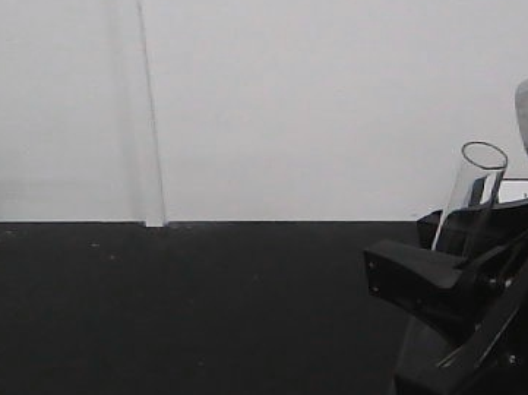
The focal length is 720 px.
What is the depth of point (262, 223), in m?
1.002
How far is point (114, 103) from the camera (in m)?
0.937
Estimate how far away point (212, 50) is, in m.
0.902
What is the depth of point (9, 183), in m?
0.995
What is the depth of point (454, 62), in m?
0.908
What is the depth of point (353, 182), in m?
0.985
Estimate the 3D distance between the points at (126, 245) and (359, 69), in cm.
38.1
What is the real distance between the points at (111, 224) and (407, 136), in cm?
42.7
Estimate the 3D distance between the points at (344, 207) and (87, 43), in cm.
40.1
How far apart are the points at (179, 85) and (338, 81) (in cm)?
20.5
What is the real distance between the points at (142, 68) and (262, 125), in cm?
16.8
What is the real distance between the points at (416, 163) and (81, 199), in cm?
46.6
